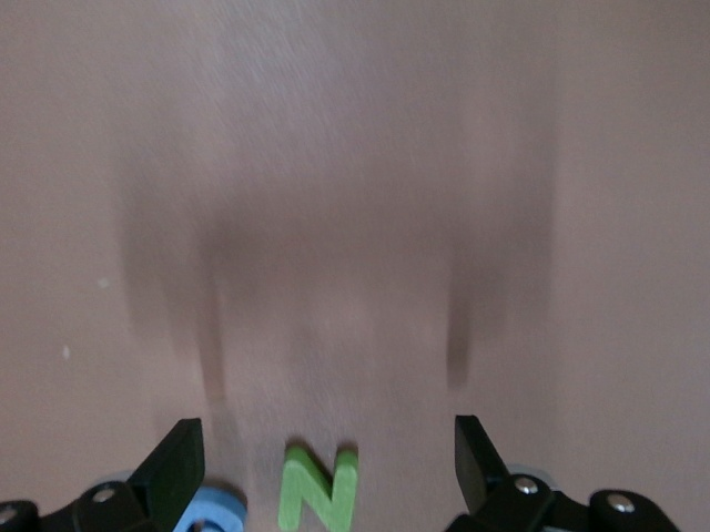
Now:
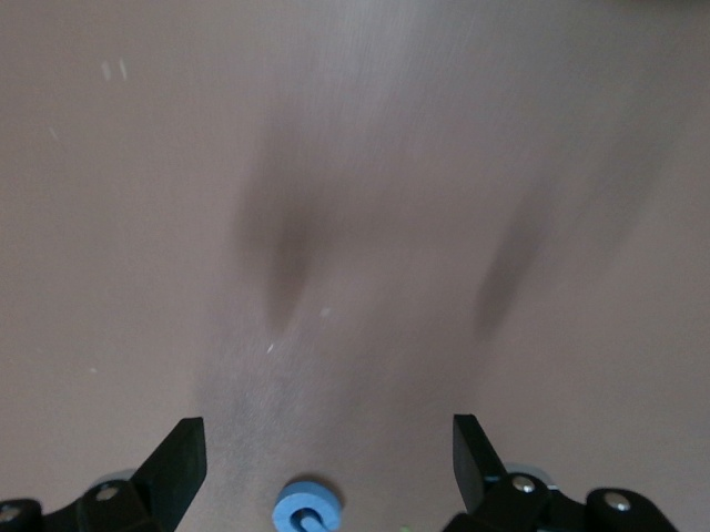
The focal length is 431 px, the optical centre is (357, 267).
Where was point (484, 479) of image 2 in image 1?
on the gripper
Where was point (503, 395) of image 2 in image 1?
[351, 288]
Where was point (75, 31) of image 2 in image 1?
out of view
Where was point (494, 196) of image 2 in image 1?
[216, 59]
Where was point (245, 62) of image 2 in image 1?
out of view
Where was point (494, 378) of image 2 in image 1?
[331, 272]
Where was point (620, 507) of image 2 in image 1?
on the gripper
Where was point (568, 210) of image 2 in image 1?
[307, 37]
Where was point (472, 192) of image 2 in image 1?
[189, 65]
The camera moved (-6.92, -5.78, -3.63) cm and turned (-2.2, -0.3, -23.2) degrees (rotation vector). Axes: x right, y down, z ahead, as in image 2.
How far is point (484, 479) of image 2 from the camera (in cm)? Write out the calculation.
Match in image 1: it moves with the camera, so can't triangulate
Depth ≈ 11.3 cm
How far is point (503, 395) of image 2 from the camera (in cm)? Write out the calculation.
Match in image 1: (351, 288)
Lens distortion: small
Without the rotation = (351, 288) rotated by (2.2, 0.3, 23.2) degrees = (349, 268)
Shift in x = 349 − 503 = -154 px
Pixels from centre = 349 − 357 = -8 px
Depth = (focal length × move right − pixels from centre × move ahead) / shift = (431 × (-6.92) − (-8) × (-3.63)) / (-154) = (-2982.52 − 29.04) / (-154) = -3011.56 / (-154) = 19.6 cm
